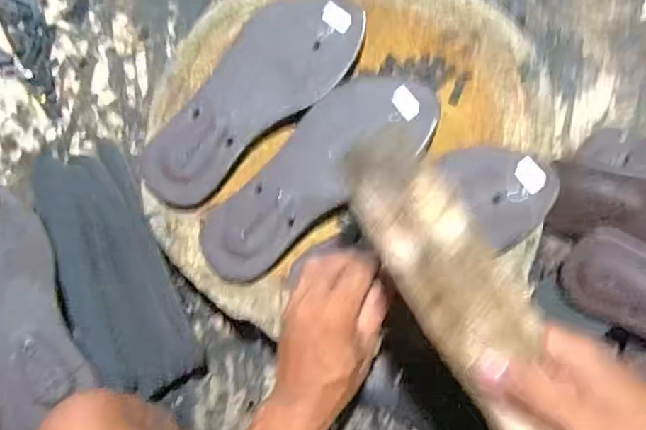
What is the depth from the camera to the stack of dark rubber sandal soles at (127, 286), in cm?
53.4
